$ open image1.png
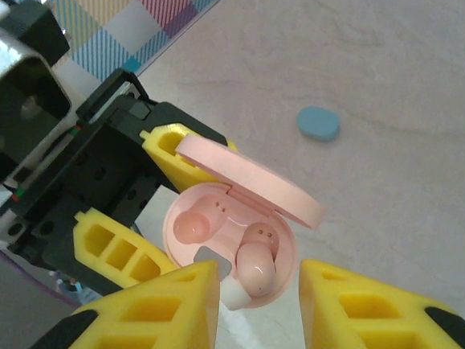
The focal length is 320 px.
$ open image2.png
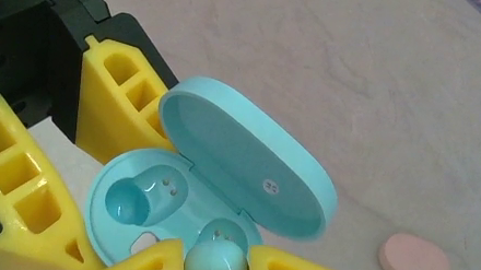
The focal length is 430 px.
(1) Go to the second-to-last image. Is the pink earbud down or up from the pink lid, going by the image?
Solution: Down.
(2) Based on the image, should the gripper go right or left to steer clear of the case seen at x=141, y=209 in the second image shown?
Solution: Right.
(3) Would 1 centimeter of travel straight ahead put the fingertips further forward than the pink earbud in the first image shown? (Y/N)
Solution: N.
